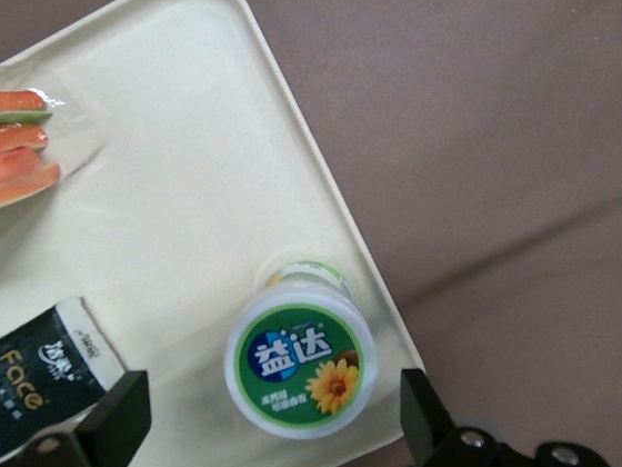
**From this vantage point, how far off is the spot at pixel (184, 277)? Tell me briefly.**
9.2 in or so.

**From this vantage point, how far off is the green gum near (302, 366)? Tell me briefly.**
5.9 in or so.

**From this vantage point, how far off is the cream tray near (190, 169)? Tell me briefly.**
9.0 in or so.

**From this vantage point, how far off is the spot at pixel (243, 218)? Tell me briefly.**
9.0 in or so.

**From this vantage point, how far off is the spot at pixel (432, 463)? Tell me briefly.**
3.5 in or so.

